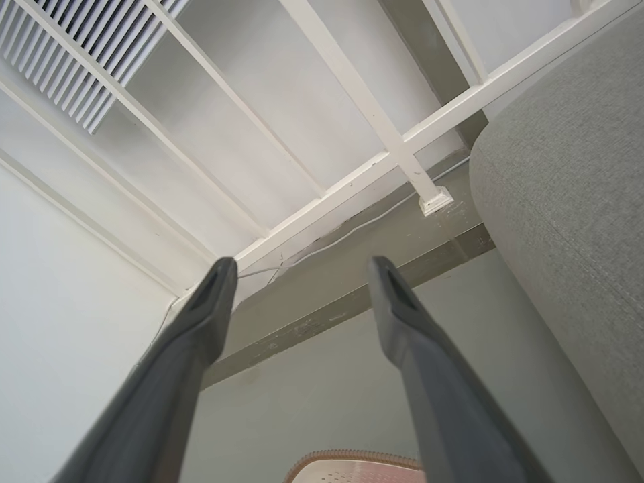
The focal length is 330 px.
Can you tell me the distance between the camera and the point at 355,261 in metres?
0.861

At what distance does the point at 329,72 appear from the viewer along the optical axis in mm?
869

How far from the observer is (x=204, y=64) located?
2.071 ft

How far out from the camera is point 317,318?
0.837 meters

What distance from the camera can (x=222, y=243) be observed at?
3.695 ft

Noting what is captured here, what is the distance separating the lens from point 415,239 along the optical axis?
2.507 ft

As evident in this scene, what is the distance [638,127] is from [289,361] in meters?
0.803

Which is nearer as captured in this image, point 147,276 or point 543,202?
point 543,202

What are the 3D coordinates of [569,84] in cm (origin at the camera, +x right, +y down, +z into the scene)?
(24.3, -15.5, 33.6)

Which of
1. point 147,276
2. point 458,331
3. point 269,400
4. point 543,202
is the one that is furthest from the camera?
point 147,276

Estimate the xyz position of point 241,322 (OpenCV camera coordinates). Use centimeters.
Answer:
(-25.5, 26.0, 103.1)

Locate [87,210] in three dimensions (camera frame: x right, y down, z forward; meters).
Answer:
(-0.668, -0.089, 0.870)

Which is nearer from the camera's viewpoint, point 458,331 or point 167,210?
point 458,331

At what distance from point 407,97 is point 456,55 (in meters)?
0.151

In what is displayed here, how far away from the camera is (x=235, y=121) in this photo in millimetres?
937

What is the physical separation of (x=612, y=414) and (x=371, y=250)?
23.81 inches

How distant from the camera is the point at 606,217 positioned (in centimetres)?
23.4

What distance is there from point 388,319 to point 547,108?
0.360m

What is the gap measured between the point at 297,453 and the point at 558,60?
0.903 meters

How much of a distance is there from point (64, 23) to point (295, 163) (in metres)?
0.581

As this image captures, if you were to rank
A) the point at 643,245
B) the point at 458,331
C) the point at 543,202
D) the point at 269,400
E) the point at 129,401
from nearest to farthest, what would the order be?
the point at 129,401 < the point at 643,245 < the point at 543,202 < the point at 458,331 < the point at 269,400

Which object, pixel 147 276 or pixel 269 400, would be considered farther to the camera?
pixel 147 276

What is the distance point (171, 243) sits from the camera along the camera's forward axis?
101.0cm
